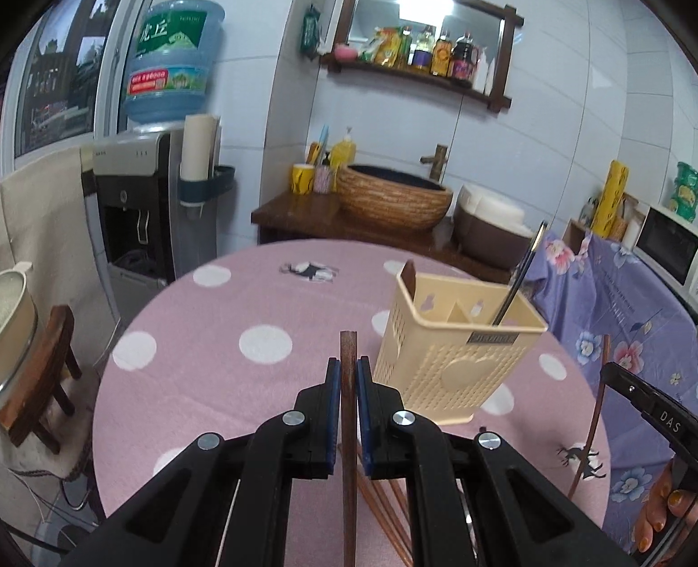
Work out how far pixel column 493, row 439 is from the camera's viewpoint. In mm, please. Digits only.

59

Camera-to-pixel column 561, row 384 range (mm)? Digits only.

352

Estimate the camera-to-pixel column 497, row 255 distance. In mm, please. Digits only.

690

